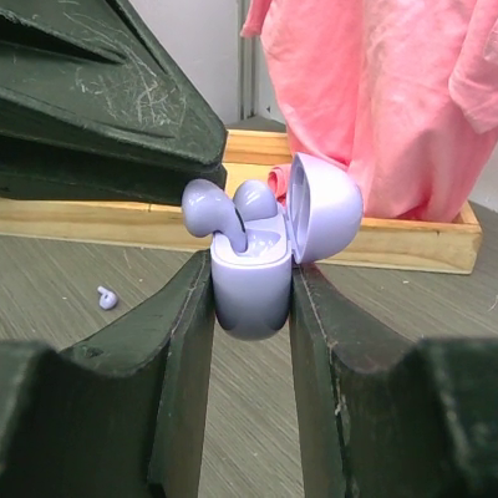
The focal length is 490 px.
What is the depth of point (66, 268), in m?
0.502
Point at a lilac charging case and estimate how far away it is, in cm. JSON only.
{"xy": [319, 220], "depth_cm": 11.4}
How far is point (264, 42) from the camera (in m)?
0.620
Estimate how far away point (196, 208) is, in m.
0.120
